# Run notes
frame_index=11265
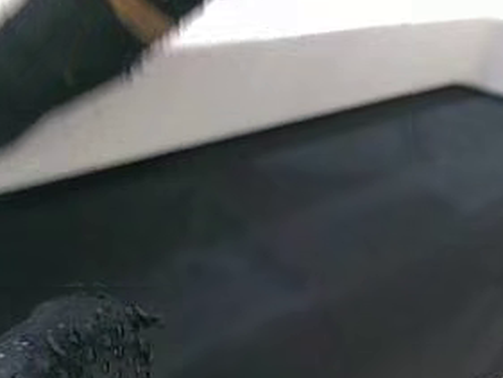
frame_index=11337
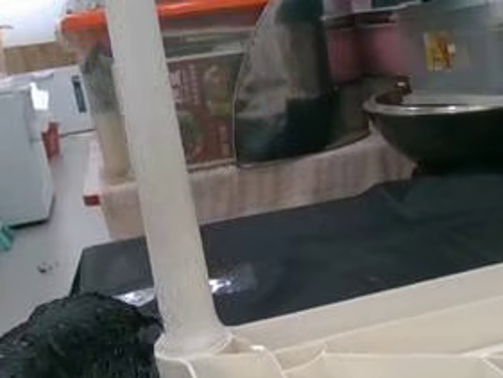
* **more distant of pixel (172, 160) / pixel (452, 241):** Pixel (452, 241).
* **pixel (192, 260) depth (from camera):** 455 mm.
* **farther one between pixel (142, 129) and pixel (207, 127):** Pixel (207, 127).
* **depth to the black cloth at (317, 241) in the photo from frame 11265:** 246 mm.
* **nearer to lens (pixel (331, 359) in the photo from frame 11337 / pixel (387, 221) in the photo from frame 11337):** Pixel (331, 359) in the photo from frame 11337.
